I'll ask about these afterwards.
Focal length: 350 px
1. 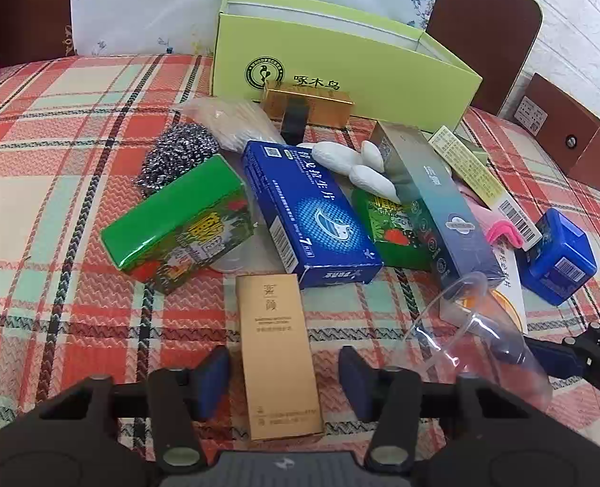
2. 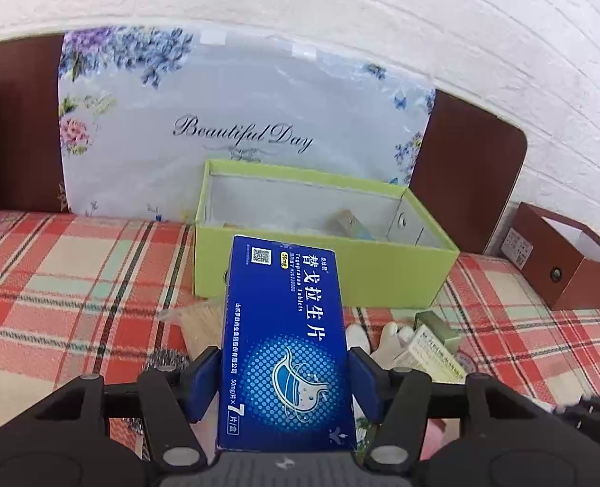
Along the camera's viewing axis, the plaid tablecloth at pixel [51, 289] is 11.6 inches out.
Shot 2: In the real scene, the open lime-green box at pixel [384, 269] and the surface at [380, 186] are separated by 6.4 inches, point to point.
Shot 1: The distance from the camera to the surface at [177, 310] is 6.7 inches.
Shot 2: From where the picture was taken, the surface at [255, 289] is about 5.9 inches away.
